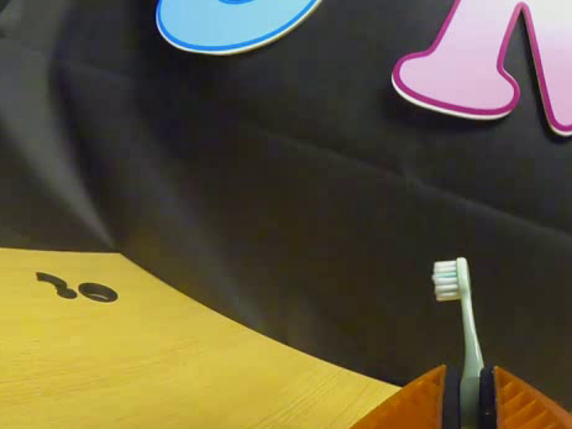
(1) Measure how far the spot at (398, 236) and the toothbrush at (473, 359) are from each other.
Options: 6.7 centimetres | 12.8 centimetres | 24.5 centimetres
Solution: 24.5 centimetres
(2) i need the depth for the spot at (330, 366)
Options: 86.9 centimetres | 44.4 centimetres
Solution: 44.4 centimetres
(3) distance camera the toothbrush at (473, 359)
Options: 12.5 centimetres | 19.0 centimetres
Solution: 12.5 centimetres
